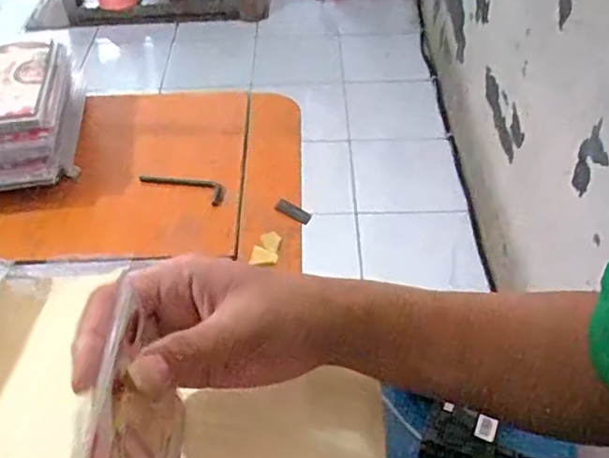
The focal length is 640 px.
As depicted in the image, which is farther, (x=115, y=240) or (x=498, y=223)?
(x=498, y=223)

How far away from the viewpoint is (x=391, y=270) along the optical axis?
163.0 cm

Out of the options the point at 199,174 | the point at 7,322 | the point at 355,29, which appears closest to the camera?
the point at 7,322

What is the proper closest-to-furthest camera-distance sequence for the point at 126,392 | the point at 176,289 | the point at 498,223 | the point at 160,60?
the point at 126,392 → the point at 176,289 → the point at 498,223 → the point at 160,60

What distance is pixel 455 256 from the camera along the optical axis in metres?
1.526

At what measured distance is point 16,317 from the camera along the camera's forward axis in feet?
1.485

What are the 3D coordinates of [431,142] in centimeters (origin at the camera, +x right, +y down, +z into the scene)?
(38.1, -26.1, 192.3)

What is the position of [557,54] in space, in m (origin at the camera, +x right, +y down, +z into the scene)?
(0.457, -0.313, 1.153)

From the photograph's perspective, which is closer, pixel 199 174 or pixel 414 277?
pixel 199 174

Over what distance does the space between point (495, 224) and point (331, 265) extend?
449mm

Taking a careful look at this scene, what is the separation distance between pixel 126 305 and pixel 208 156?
31.8 cm

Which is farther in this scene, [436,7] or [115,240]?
[436,7]

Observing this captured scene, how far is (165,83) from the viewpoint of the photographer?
2.834 m

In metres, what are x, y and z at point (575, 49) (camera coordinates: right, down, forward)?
(0.471, -0.312, 1.112)

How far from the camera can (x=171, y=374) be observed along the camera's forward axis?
1.003 ft

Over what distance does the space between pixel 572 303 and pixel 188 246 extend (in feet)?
0.959

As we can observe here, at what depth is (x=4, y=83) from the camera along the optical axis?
549 millimetres

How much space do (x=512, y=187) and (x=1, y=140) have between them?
3.779 feet

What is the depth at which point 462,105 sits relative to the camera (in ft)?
6.535

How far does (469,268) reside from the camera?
151.2 cm

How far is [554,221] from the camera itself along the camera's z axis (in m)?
1.403

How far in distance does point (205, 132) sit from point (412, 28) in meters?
1.961

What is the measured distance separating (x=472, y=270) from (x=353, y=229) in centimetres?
34.4
